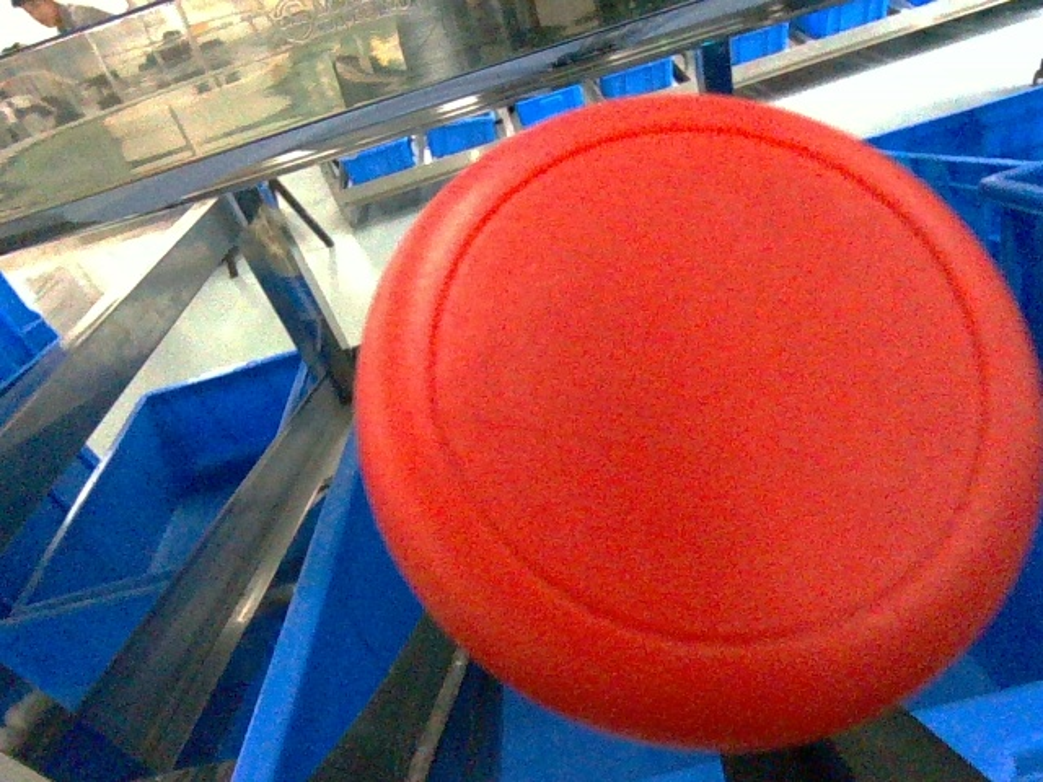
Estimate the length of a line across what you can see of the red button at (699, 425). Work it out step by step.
Physical size ~ 6.6 cm
Opposite edges: (587, 722), (815, 122)
Size in pixels = sqrt((815 - 587)**2 + (722 - 122)**2) = 642 px
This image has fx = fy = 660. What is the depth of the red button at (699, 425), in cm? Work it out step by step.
Distance = focal length * physical size / size in pixels = 660 * 6.6 / 642 = 6.8 cm
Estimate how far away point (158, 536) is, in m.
1.118
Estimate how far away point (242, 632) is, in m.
0.621
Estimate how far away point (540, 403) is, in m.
0.066
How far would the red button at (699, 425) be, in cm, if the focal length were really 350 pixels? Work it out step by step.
Distance = focal length * physical size / size in pixels = 350 * 6.6 / 642 = 3.6 cm
